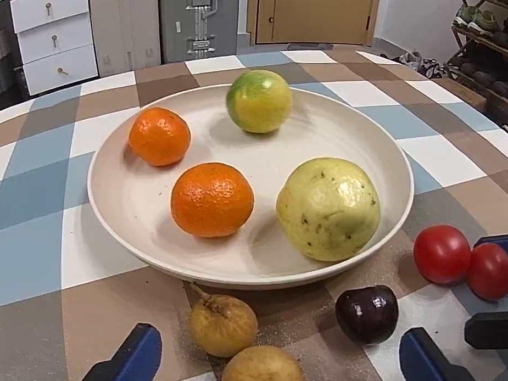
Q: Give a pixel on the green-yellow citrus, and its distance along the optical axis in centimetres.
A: 259,102, 25 centimeters
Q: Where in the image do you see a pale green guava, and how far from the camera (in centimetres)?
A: 328,209, 17 centimeters
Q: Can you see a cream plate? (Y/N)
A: Y
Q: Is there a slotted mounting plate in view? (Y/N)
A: N
